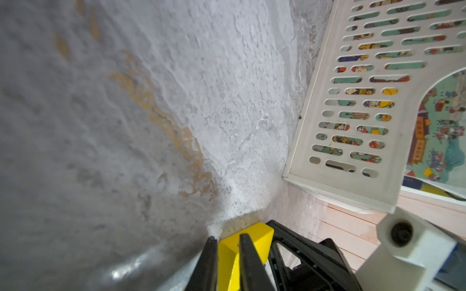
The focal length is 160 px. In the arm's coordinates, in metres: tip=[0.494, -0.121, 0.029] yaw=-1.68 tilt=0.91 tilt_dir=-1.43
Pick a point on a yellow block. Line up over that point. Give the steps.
Yellow block: at (259, 231)
Where the gripper would land: (214, 231)
Error right in the picture ≈ 0.044 m
Error up in the picture ≈ -0.025 m
Picture right, in the arm's axes = (cos(yaw), sin(yaw)) = (cos(-1.68), sin(-1.68)) = (-0.109, -0.994)
Picture up, in the arm's axes = (-sin(yaw), cos(yaw)) = (0.994, -0.109)
Move = error right × picture right + error up × picture up = 0.044 × (-0.109, -0.994) + (-0.025) × (0.994, -0.109) = (-0.030, -0.041) m
New position = tip + move = (0.494, -0.121) + (-0.030, -0.041) = (0.464, -0.162) m
Length of the move = √((-0.030)² + (-0.041)²) = 0.051 m
Already lined up (within 0.02 m)? 0.051 ≥ 0.02, so no
